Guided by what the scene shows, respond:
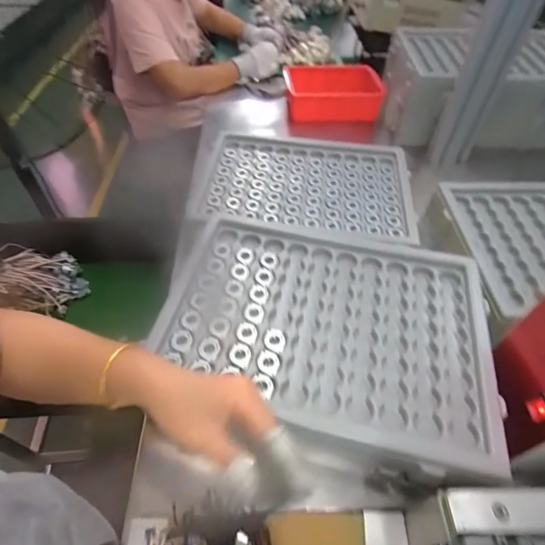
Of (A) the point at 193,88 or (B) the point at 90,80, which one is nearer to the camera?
(A) the point at 193,88

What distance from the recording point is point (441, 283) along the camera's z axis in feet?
1.68

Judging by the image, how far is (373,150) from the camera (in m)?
0.81

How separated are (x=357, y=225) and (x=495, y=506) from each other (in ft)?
1.48

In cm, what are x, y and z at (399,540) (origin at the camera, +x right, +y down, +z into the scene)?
(11.8, 24.9, 33.9)

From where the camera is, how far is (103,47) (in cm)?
156.4

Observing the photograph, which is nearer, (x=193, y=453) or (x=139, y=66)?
(x=193, y=453)

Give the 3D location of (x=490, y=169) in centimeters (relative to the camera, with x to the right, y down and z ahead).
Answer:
(55.7, -26.4, 93.5)

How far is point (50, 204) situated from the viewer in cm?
115.0

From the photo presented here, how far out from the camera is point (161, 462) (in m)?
0.56

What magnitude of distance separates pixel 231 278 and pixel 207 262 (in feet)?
0.15

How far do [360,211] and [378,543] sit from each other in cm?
49.4

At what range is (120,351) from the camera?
0.972ft

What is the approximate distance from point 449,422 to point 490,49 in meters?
0.68

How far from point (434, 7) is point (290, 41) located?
1.558 feet

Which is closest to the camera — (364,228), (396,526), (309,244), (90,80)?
(396,526)

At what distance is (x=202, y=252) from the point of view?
1.748 feet

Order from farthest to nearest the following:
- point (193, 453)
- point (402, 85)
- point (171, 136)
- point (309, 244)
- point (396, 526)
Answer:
point (171, 136) → point (402, 85) → point (309, 244) → point (396, 526) → point (193, 453)

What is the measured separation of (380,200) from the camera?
68.6cm

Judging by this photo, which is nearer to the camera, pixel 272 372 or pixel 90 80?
pixel 272 372

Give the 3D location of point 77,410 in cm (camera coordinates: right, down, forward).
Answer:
(-39.2, 27.7, 73.3)

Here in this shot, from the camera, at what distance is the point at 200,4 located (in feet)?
4.66
